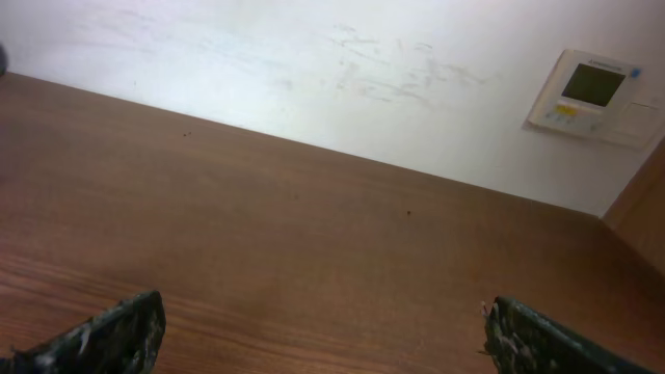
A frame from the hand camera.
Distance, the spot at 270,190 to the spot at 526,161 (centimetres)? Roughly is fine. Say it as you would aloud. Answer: forty-eight centimetres
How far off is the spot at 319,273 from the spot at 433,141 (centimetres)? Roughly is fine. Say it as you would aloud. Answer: thirty-seven centimetres
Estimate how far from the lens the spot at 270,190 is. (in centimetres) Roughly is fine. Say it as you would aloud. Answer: forty-six centimetres
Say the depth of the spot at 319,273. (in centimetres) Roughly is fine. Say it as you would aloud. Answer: thirty-five centimetres
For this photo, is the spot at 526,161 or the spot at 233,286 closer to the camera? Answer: the spot at 233,286
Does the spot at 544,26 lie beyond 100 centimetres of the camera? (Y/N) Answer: N
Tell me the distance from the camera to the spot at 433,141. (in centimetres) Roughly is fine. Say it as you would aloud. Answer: sixty-one centimetres
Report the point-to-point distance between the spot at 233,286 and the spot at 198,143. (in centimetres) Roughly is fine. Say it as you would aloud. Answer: twenty-nine centimetres
